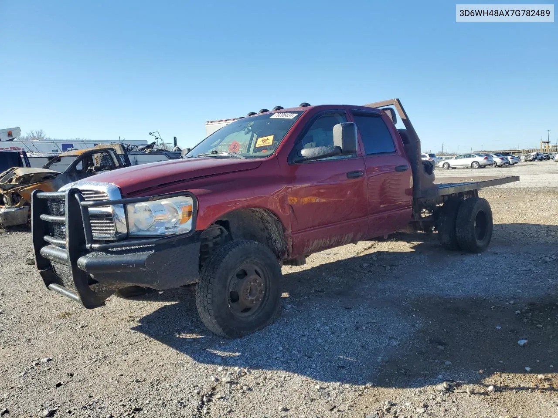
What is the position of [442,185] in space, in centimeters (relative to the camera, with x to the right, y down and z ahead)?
(234, -34, 592)

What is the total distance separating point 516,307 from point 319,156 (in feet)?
7.68

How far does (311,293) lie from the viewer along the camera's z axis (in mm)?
4461

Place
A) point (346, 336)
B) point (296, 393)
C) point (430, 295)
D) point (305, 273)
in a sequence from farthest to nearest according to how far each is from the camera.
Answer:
point (305, 273), point (430, 295), point (346, 336), point (296, 393)

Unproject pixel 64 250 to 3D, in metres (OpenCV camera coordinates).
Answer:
(-1.64, 0.32, 3.15)

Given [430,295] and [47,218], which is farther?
[430,295]

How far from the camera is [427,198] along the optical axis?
5332 millimetres

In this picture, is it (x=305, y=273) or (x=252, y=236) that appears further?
(x=305, y=273)

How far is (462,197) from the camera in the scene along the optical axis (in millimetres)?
6211

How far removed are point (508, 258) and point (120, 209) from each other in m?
5.01

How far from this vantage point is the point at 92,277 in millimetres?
2939

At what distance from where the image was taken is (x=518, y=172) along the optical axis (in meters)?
25.6

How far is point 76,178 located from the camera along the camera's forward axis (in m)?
10.2

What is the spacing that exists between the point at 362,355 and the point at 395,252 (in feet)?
11.2

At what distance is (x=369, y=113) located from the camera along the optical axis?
4879 mm

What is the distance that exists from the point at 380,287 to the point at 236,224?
1946 millimetres

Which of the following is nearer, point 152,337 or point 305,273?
point 152,337

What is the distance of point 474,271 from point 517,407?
9.40ft

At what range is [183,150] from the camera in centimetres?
539

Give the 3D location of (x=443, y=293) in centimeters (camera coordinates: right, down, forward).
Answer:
(173, 89, 434)

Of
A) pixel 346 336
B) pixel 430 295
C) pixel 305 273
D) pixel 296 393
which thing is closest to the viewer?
pixel 296 393

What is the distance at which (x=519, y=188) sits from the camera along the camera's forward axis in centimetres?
1466

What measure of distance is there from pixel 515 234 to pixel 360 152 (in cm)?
413
